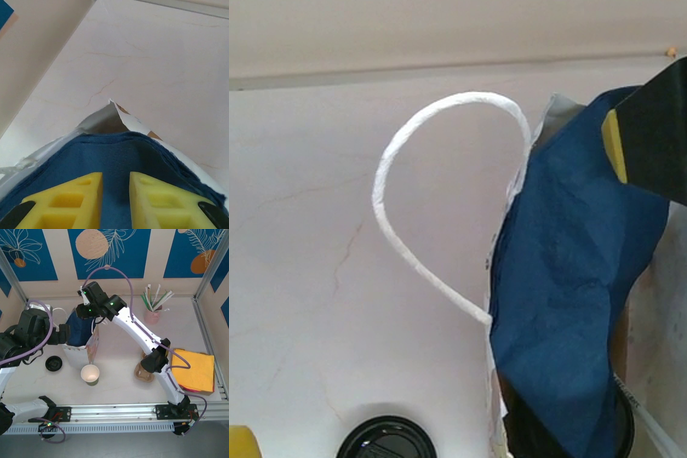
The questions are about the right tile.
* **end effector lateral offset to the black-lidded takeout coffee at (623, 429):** 0.090 m to the right
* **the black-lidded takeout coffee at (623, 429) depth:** 0.330 m
